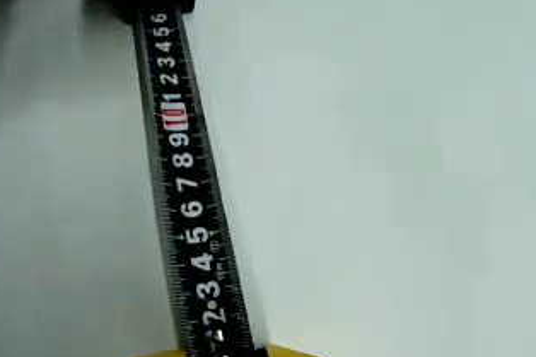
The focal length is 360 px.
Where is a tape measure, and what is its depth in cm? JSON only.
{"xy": [200, 265], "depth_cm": 11.7}
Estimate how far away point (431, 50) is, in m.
0.17
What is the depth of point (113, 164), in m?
0.15
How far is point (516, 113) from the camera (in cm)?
15.2
